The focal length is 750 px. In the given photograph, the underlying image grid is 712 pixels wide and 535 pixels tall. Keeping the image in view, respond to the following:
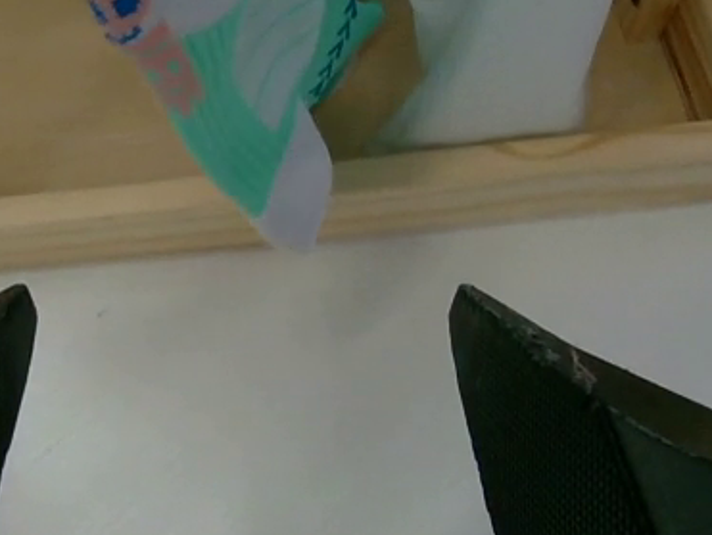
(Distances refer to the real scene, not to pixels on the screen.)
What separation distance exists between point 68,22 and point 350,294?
0.237 metres

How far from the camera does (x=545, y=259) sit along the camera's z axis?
0.369 metres

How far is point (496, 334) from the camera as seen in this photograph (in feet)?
0.432

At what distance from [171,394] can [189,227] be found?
77mm

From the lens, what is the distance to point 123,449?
1.102ft

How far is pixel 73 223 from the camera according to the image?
327 mm

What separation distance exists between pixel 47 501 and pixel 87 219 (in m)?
0.127

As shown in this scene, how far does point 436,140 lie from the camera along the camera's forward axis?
0.330 metres

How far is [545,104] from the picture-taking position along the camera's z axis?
12.13 inches

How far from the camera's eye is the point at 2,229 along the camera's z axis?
0.325 meters

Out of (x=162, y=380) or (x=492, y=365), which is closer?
(x=492, y=365)

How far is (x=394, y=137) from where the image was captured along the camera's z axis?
340 mm

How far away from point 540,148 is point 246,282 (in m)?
0.148

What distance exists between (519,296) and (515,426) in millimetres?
245

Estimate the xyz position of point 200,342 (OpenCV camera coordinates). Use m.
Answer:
(-0.074, 0.035, 0.354)

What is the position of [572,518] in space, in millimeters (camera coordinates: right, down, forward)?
(27, 32, 103)

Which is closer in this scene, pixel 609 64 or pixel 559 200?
pixel 559 200

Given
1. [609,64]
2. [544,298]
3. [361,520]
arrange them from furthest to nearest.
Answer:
[609,64] → [544,298] → [361,520]

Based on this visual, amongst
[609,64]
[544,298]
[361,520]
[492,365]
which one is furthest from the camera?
[609,64]

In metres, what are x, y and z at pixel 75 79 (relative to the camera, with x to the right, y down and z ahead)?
(-0.159, -0.107, 0.405)

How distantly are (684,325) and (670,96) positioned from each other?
11.7 cm

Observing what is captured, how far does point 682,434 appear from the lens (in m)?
0.090

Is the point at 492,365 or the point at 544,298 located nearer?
the point at 492,365
